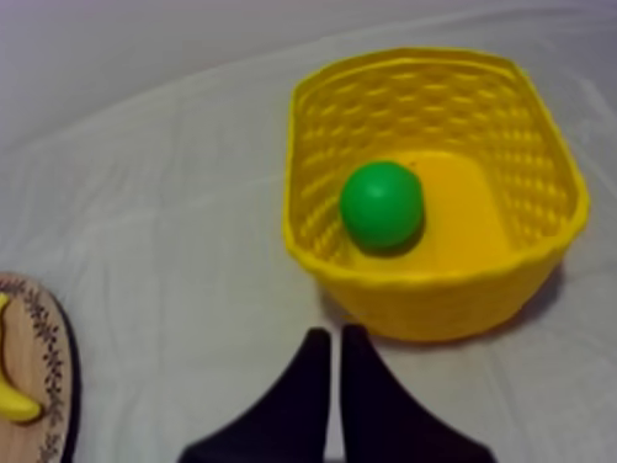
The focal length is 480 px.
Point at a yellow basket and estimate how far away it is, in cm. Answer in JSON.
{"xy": [430, 108], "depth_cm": 40.8}
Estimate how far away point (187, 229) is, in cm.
41.2
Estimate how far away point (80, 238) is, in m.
0.422
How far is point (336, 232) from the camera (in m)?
0.368
